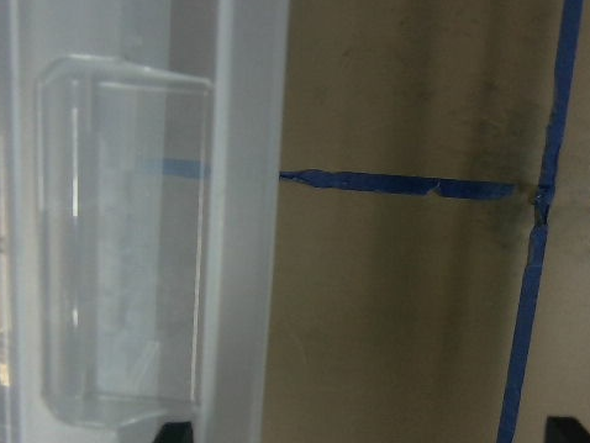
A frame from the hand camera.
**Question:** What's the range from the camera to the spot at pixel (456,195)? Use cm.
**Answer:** 30.6

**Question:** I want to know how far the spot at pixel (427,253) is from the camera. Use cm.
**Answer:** 31.3

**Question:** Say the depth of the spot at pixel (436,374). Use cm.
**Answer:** 32.7

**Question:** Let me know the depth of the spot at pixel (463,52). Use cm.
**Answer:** 29.1

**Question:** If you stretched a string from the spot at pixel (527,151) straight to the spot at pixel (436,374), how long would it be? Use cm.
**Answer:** 13.6

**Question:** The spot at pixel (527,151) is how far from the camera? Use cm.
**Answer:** 29.9

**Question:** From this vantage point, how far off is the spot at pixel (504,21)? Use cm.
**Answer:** 28.7

